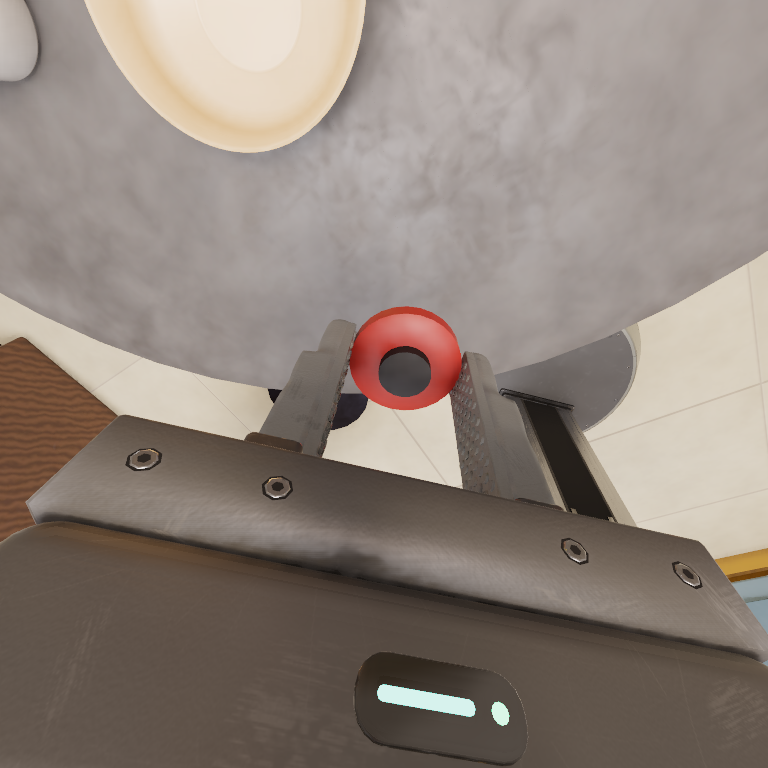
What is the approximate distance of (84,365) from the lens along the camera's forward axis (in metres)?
1.469

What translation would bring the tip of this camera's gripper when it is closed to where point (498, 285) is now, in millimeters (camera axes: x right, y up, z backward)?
(105, 87, -217)

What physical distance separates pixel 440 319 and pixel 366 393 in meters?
0.042

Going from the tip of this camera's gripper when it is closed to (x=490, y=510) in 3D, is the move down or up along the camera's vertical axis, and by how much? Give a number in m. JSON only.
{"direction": "down", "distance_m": 0.033}

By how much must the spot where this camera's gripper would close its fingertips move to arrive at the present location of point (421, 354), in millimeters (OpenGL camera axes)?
(5, 0, 15)

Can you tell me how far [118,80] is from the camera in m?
0.300

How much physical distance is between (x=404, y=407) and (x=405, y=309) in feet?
0.137

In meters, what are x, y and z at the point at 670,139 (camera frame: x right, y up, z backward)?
(0.229, 0.195, -0.296)

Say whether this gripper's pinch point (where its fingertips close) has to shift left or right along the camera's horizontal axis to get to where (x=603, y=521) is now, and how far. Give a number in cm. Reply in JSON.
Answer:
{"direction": "right", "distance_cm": 3.3}

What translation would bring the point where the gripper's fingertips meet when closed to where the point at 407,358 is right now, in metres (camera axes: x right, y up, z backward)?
(0.000, -0.001, 0.016)

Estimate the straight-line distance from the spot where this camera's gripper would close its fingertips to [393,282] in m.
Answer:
0.241

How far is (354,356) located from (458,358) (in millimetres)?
40

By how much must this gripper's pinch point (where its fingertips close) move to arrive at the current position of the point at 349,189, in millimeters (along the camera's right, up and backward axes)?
(-39, 163, -180)

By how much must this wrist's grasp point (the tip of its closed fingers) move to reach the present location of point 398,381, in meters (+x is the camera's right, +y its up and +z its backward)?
(-0.003, -0.010, 0.010)

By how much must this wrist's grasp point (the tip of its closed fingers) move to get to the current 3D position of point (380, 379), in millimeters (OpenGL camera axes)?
(-10, -9, 10)

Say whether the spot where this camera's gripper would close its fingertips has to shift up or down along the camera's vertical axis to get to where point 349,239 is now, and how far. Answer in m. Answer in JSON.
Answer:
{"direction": "up", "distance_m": 0.128}

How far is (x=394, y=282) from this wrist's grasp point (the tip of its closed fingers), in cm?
24.1

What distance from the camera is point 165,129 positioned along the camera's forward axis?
31.7cm

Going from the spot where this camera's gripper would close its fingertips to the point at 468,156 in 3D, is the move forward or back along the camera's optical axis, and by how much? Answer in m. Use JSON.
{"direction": "forward", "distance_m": 0.160}

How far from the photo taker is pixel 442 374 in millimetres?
145
